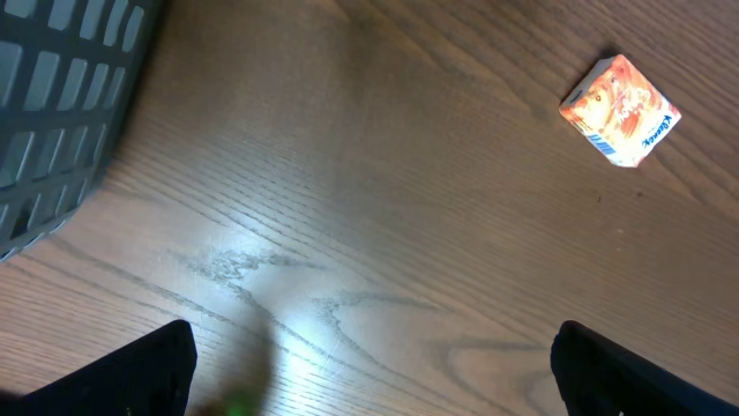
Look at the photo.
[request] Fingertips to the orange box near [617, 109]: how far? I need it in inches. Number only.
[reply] 11.1
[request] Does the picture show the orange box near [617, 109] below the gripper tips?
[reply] no
